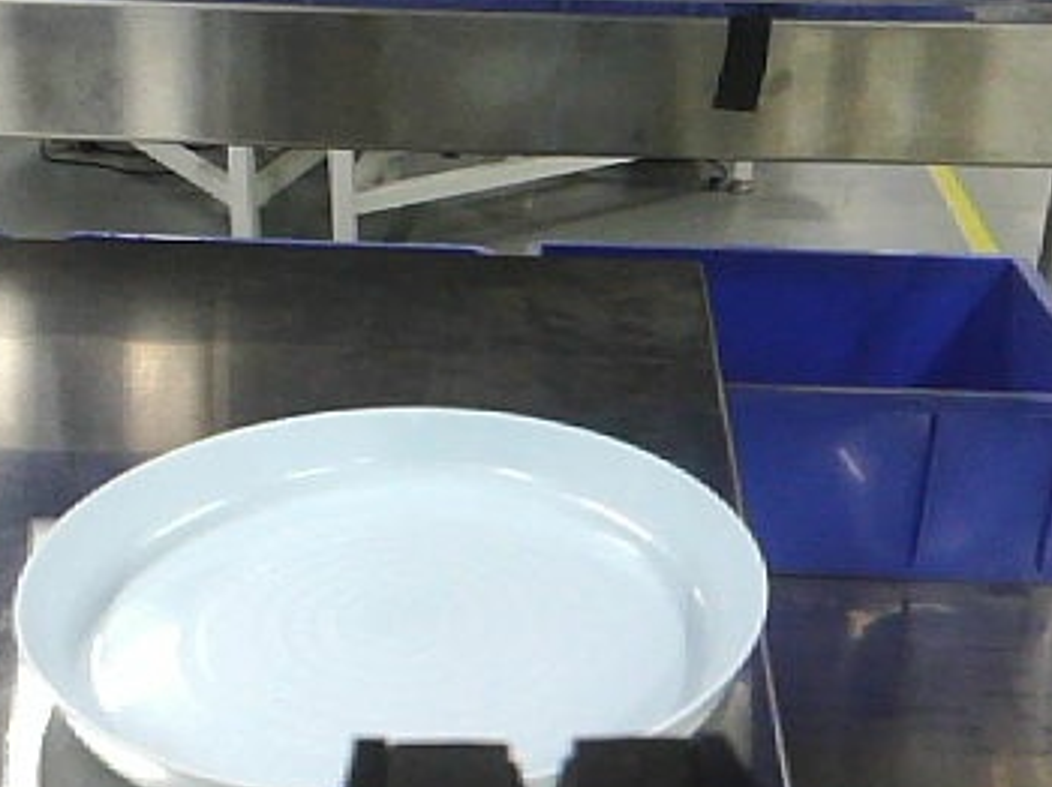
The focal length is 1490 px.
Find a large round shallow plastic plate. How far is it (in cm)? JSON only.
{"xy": [302, 587], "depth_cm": 39.9}
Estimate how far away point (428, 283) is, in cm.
61.7
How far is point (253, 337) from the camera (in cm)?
56.3
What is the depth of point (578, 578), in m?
0.405
